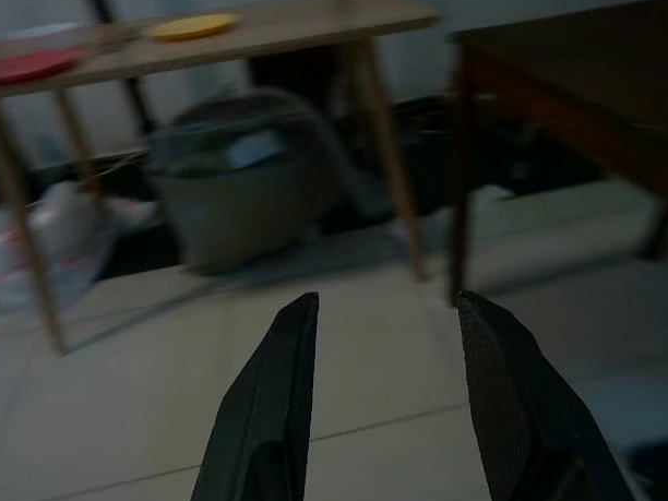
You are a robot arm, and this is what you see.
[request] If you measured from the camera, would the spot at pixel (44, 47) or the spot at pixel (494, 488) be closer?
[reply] The spot at pixel (494, 488).
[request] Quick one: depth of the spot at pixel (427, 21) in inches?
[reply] 33.2 in.
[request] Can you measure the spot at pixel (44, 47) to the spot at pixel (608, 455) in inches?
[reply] 45.6 in.
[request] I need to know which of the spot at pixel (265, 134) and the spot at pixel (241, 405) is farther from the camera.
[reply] The spot at pixel (265, 134).
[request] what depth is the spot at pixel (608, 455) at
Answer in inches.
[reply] 2.5 in.
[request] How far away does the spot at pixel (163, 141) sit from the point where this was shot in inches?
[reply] 46.7 in.
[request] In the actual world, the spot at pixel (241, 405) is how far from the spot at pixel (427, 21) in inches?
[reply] 36.2 in.
